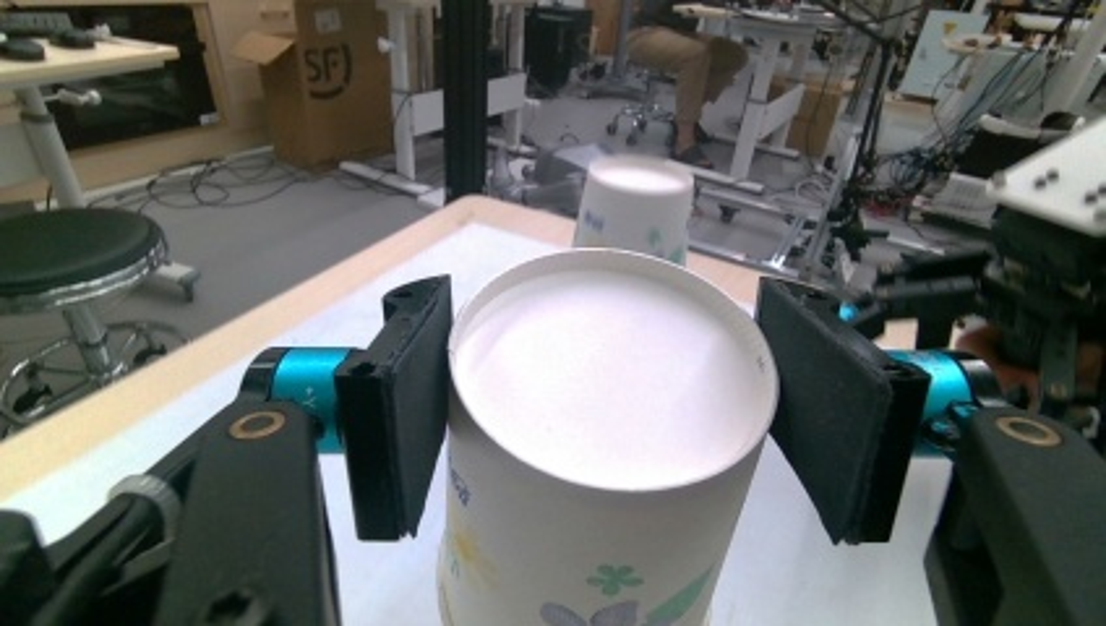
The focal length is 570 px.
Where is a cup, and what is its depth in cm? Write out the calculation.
Position in the image: (611, 366)
Edge pixels: (450, 433), (760, 448)
Size in the image = sqrt((760 - 450)^2 + (448 - 433)^2) = 310 px
Actual size ≈ 4.8 cm
Depth = focal length * actual size / size in the image = 570 * 4.8 / 310 = 8.8 cm
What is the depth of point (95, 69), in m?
1.15
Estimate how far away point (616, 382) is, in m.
0.09
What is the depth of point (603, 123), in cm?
333.4
